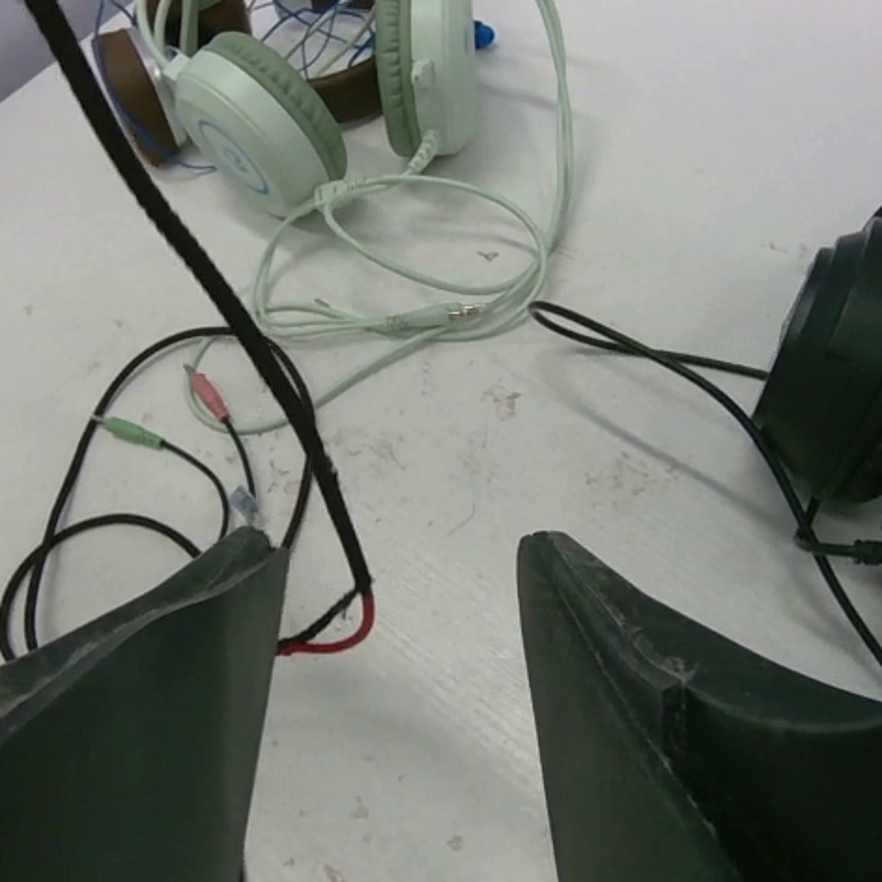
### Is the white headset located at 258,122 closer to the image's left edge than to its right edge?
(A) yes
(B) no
(A) yes

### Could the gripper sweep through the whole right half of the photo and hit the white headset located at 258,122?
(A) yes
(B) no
(B) no

